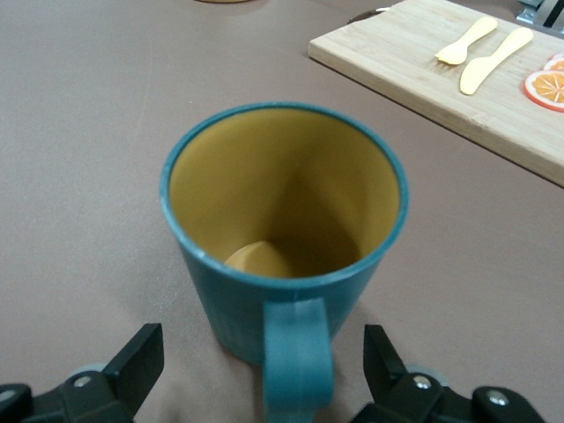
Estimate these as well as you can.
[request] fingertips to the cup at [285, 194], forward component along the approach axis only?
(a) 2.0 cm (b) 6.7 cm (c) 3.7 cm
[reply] a
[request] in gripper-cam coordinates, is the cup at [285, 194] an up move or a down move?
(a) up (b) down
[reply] a
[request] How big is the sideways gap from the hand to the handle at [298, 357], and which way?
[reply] 1.4 cm to the right
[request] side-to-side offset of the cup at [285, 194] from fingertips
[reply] 1.0 cm to the right
